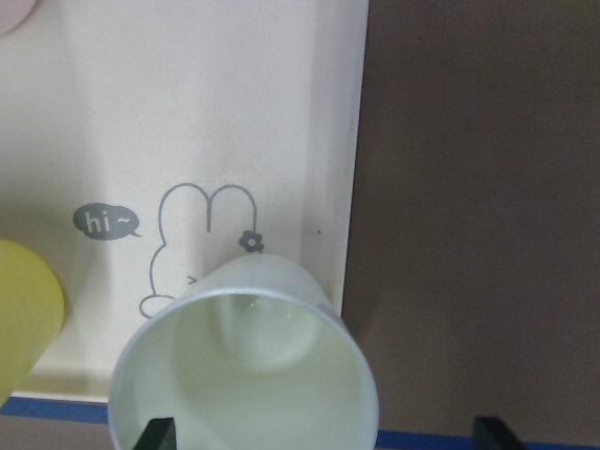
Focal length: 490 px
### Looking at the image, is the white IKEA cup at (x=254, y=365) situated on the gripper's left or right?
I'm going with left.

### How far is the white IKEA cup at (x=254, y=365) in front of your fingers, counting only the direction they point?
Looks like 2.6 inches.

